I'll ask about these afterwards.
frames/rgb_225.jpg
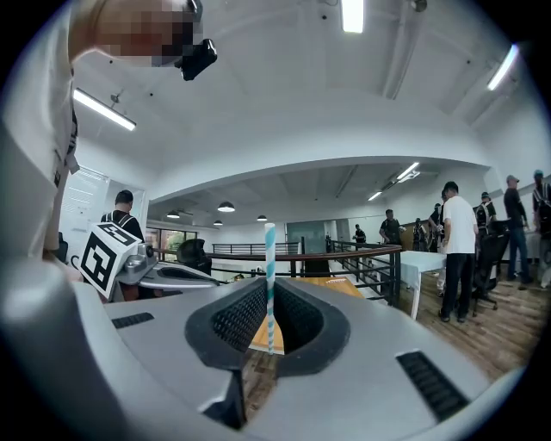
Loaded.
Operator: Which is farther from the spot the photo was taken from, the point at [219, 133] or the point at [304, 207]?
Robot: The point at [304, 207]
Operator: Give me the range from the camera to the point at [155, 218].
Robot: 4.95 m
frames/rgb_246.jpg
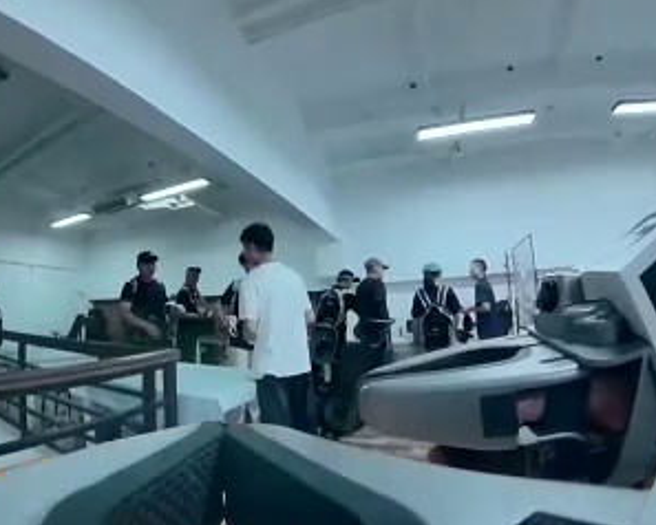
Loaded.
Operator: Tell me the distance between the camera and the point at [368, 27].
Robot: 2.79 m
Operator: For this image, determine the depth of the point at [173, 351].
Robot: 1.47 m
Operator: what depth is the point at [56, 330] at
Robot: 4.87 m
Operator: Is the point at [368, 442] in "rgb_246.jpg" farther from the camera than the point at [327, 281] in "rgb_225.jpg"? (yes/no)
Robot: Yes
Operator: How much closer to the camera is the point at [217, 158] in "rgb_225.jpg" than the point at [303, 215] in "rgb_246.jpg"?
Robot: 1.51 m
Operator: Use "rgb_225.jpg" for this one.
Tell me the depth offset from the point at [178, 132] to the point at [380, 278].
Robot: -0.50 m
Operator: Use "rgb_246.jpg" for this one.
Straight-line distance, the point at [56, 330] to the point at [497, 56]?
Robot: 7.97 m
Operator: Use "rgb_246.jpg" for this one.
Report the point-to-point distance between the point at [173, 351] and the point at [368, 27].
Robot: 3.14 m
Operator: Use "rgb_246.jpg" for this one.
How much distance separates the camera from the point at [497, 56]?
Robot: 3.27 m
